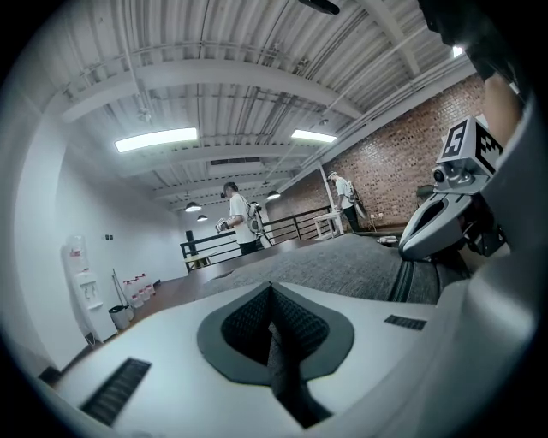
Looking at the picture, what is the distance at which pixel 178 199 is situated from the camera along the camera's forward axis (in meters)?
4.783

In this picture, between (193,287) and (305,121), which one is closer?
(193,287)

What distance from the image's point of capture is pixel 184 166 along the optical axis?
10.087 feet

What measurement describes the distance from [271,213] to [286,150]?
2.968 meters

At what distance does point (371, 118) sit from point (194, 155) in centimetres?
431.1

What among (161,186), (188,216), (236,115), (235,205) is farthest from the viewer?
(188,216)

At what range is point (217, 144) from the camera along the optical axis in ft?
9.040

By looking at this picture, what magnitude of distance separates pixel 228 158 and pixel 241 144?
20.61 inches

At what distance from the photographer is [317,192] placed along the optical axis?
4.689m

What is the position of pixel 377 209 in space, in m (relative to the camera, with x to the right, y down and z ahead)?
(2.879, -0.171, 2.900)

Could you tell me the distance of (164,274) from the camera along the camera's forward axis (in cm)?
307.1

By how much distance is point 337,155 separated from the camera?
3.571 m

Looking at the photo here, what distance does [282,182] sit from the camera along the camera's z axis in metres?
5.732

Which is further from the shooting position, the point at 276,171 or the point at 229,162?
the point at 276,171

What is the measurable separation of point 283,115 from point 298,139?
3.350ft

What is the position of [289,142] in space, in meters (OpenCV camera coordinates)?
(0.572, -2.198, 3.532)

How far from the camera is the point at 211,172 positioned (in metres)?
3.305

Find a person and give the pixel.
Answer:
(242,220)
